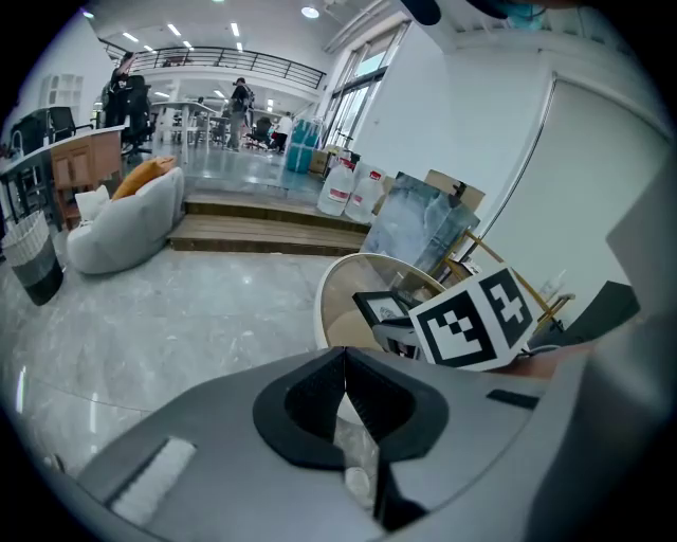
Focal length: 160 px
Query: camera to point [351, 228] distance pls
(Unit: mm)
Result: about 1634 mm
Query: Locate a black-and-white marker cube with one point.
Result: [474, 317]
